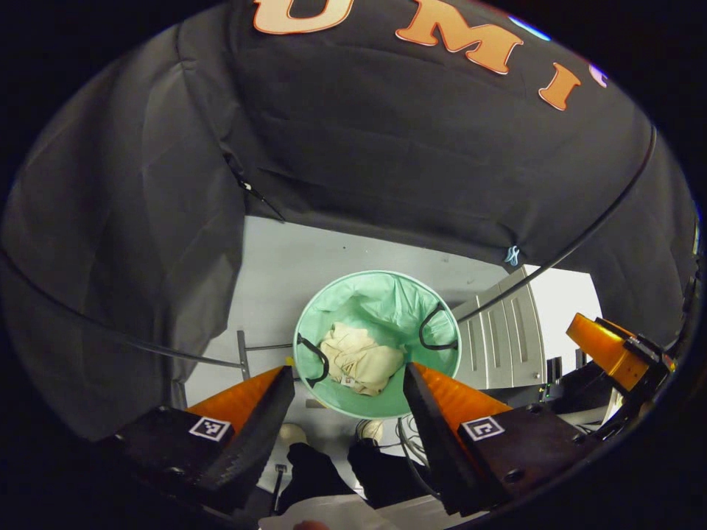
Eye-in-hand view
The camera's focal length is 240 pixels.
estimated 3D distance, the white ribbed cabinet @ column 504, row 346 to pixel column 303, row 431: 79 centimetres
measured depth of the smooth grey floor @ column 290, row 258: 117 centimetres
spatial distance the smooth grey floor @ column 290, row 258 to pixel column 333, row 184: 49 centimetres
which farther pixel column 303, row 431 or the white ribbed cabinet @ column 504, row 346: pixel column 303, row 431
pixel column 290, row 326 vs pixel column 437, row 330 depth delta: 40 centimetres
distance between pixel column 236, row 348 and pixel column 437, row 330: 84 centimetres
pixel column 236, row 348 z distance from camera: 90 centimetres
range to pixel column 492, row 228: 91 centimetres
